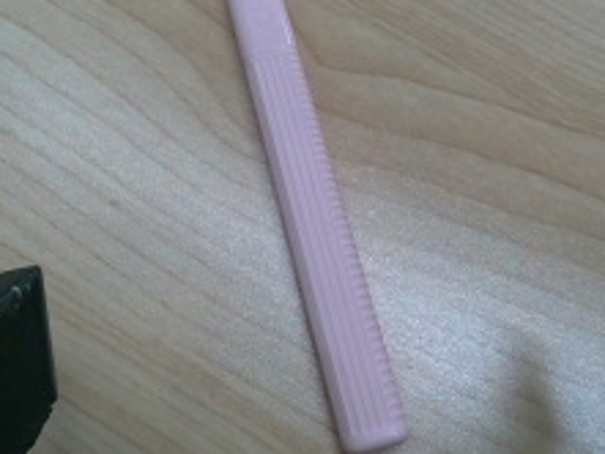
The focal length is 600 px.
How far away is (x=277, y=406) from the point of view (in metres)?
0.115

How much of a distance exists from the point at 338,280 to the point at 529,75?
0.069m

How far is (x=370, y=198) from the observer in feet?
0.426

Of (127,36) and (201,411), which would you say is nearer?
(201,411)

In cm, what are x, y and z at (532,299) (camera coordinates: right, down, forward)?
(4.7, 1.5, 12.2)

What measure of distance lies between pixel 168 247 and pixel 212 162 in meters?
0.022

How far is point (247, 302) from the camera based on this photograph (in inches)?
4.79

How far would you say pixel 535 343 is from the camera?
119mm

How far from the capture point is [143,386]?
0.380 feet

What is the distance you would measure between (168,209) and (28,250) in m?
0.031

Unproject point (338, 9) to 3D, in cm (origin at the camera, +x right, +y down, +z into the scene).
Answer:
(0.9, -5.3, 14.7)

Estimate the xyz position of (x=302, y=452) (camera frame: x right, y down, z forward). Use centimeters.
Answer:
(0.0, 4.3, 11.2)

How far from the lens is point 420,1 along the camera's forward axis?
148 millimetres

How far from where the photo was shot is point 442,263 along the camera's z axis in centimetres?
12.5

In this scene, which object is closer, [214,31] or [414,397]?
[414,397]

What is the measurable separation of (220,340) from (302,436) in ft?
0.081

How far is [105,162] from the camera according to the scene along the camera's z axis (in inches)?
5.23

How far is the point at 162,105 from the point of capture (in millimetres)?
138

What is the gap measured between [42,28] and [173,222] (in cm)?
6.2

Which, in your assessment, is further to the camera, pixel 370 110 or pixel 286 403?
pixel 370 110

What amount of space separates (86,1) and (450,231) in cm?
10.4
